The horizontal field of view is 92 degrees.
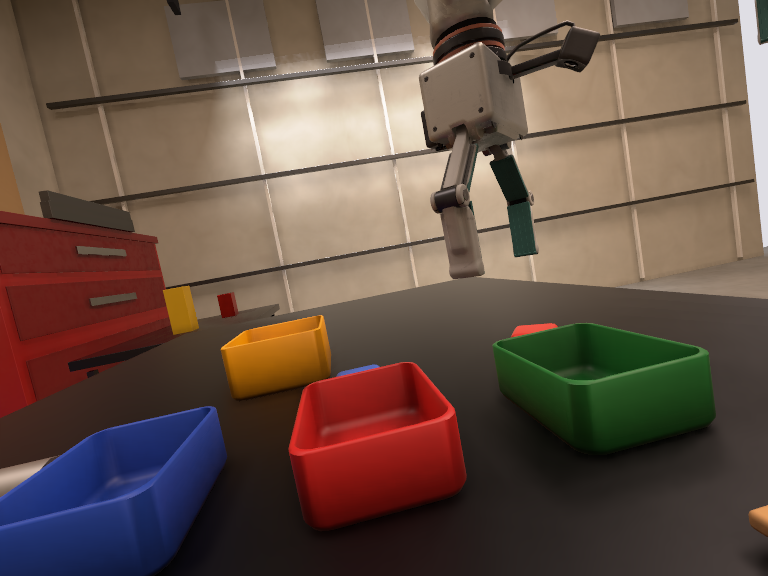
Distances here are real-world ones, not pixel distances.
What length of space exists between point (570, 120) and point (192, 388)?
4.79 m

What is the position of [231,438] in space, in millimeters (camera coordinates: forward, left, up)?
(254, 104, -103)

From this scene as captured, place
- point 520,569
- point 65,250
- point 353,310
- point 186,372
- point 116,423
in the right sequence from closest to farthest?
point 520,569
point 116,423
point 186,372
point 353,310
point 65,250

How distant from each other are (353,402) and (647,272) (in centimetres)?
518.6

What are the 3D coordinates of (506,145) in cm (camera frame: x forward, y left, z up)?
(36.3, -12.0, 13.9)

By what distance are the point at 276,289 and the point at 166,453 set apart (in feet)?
12.21

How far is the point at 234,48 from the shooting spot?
3.56m

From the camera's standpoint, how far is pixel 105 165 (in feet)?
11.58

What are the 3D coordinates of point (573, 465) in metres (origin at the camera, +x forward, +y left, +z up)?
(0.159, -0.081, -0.076)

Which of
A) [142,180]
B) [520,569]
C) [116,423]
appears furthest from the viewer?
[142,180]

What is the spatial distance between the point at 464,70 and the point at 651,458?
0.29m

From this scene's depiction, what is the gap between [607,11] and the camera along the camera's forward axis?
405.6 cm

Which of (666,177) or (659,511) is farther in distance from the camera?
(666,177)

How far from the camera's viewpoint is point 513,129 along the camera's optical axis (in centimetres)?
33.5

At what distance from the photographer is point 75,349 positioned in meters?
1.74

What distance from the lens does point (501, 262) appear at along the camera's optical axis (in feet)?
13.51

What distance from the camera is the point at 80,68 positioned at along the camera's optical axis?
11.332 ft

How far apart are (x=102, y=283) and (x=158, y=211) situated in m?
1.85

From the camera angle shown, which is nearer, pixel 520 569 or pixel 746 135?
pixel 520 569

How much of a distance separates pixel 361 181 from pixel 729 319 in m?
3.77

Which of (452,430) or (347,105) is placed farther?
(347,105)

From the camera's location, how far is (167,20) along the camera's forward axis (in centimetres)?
346.6

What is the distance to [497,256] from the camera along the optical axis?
4.11 metres
